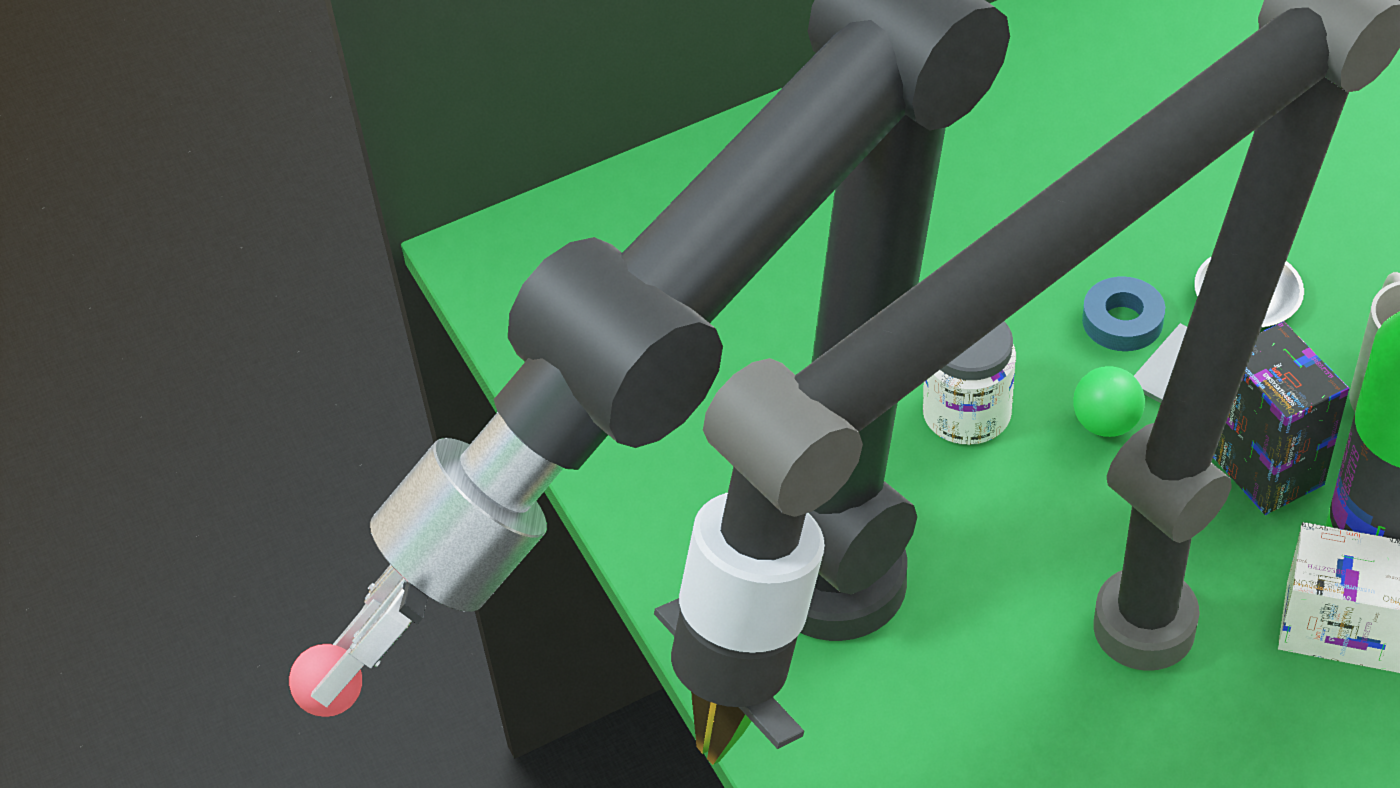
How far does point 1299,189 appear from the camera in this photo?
1352 millimetres

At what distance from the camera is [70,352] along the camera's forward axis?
315.2 centimetres

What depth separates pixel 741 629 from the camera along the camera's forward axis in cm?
122.7

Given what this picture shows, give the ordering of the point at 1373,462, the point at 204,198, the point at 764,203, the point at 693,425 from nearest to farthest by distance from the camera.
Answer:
1. the point at 764,203
2. the point at 1373,462
3. the point at 693,425
4. the point at 204,198

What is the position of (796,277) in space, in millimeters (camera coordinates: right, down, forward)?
(84, -101, 1947)

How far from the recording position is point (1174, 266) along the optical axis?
6.327 feet

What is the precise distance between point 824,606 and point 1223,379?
0.376 meters

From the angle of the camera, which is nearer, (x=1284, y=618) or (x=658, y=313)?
(x=658, y=313)

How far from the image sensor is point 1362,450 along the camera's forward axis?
1.608 meters

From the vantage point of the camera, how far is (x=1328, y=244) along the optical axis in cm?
193.4

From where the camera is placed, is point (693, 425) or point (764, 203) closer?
point (764, 203)

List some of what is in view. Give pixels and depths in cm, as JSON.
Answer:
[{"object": "box", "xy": [1282, 421], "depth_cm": 167.0}]

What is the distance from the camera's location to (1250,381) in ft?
5.540

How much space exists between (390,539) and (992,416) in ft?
2.173

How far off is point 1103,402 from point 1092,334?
11.7 centimetres

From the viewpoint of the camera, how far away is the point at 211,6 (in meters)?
3.613

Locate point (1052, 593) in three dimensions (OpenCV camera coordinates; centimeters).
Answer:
(27.1, 15.4, 172.2)

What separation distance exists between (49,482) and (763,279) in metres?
1.424
